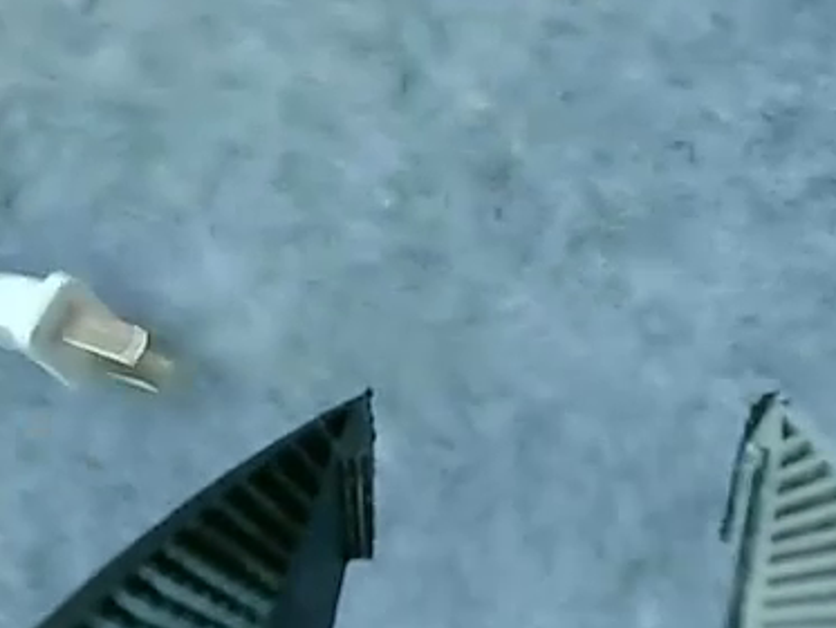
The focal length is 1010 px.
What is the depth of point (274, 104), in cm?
16.3
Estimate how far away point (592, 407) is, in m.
0.158
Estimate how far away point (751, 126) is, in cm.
14.1
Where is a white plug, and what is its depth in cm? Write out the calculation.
Location: (50, 321)
Edge pixels: (16, 351), (57, 274)
Size in the image = √((57 − 16)² + (351 − 274)²) = 87 px
Actual size ≈ 1.4 cm
Depth = focal length × actual size ÷ size in the image = 1010 × 1.4 ÷ 87 = 16.3 cm
